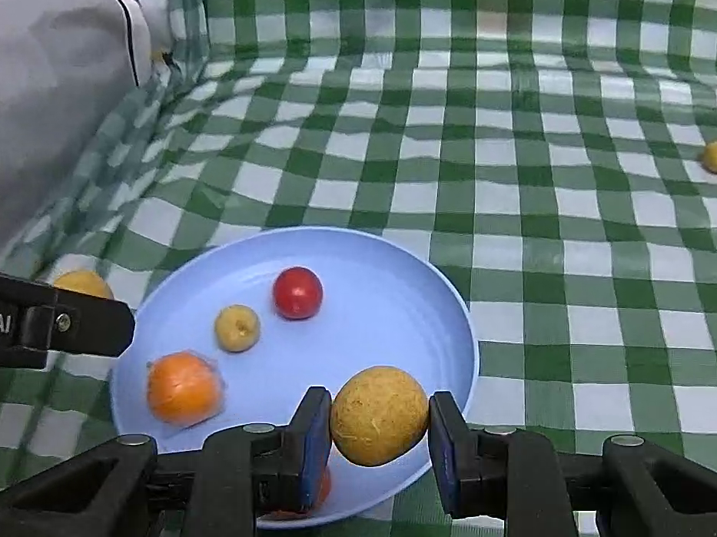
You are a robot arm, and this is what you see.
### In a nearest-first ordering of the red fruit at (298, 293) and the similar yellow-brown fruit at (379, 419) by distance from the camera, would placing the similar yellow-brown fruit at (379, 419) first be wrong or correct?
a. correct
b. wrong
a

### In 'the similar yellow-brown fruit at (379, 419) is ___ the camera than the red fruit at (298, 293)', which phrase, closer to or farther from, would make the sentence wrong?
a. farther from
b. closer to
a

